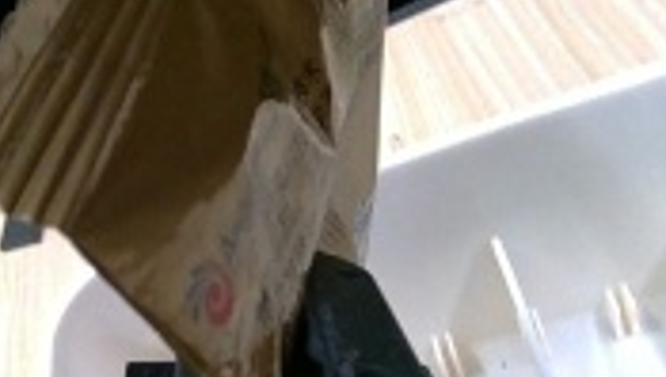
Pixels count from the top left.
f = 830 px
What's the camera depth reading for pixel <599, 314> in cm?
approximately 26.1 cm
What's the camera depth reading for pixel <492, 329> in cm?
approximately 25.6 cm
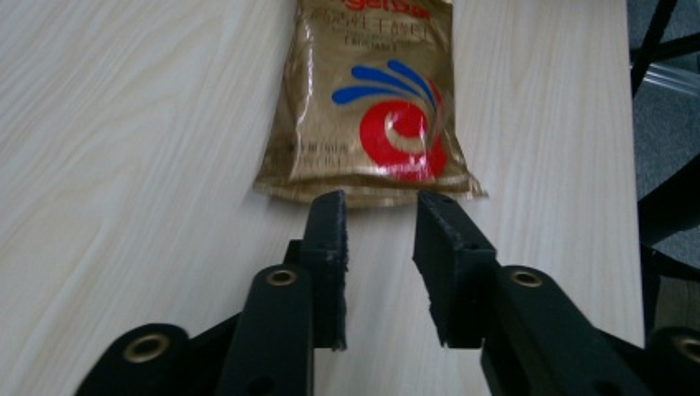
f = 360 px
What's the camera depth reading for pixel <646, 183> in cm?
approximately 96.0 cm
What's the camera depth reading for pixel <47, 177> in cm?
approximately 15.5 cm
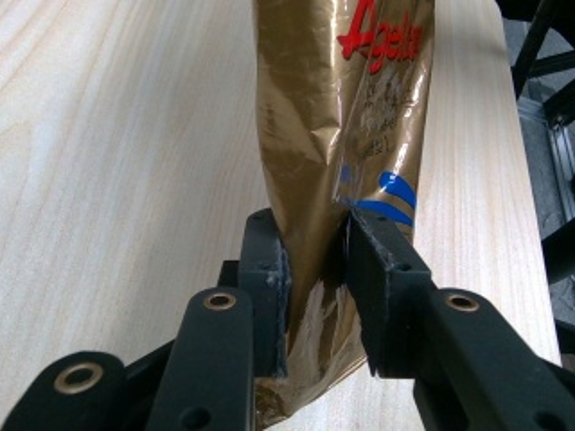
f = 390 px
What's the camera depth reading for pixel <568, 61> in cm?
approximately 107.5 cm
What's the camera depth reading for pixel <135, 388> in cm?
approximately 6.2 cm
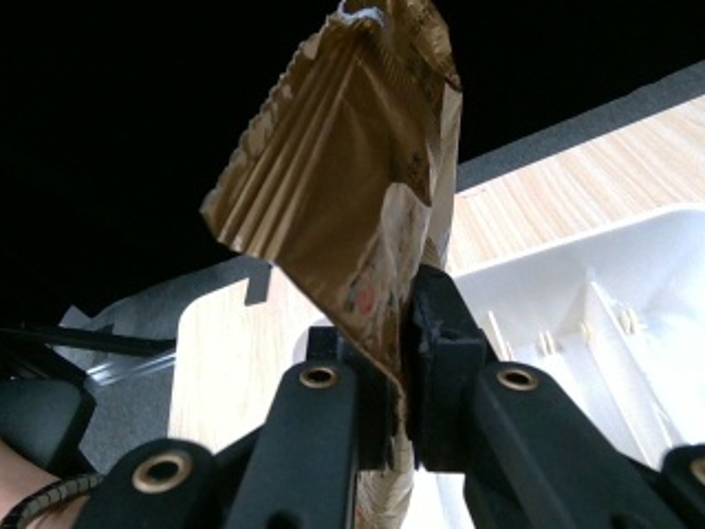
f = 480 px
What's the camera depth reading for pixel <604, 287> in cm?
approximately 27.9 cm
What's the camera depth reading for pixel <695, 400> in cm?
approximately 26.5 cm
